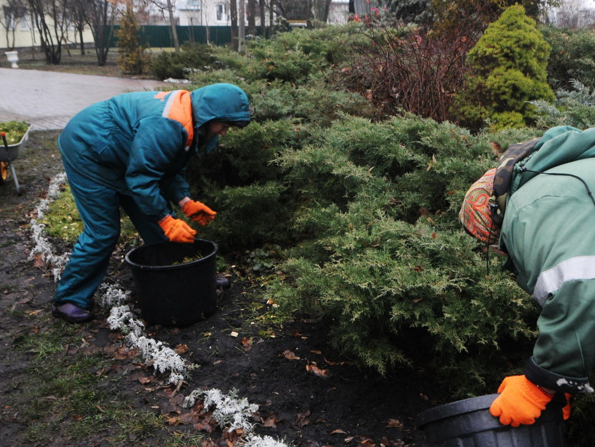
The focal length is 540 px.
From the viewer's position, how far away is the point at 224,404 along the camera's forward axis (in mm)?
2996

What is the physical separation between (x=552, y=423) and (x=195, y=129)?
9.06 ft

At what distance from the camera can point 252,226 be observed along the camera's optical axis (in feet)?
16.1

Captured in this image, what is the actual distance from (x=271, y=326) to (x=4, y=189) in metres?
5.21

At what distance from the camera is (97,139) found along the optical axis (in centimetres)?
371

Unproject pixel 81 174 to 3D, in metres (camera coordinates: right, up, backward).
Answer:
(-1.49, 0.34, -3.82)

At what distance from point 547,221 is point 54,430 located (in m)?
2.68

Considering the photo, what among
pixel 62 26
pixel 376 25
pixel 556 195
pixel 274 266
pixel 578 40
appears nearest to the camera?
pixel 556 195

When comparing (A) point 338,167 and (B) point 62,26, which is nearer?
(A) point 338,167

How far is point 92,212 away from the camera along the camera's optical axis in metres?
3.87

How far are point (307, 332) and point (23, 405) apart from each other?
1.74 meters

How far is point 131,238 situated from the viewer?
5.49 meters

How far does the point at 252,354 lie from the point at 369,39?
19.9 feet

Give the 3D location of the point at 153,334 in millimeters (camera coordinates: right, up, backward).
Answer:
(-1006, -777, -3856)

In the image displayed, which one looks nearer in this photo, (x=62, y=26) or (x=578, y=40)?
(x=578, y=40)

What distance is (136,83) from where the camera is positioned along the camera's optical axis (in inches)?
744

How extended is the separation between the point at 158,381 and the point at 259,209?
1933mm

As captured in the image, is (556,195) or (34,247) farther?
(34,247)

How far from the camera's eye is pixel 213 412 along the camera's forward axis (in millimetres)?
3014

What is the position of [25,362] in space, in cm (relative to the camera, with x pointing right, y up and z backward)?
(-175, -90, -359)

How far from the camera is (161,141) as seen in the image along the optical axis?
349cm

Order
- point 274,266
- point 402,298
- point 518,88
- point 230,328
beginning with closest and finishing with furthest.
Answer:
1. point 402,298
2. point 230,328
3. point 274,266
4. point 518,88

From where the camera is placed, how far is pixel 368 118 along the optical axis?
553cm
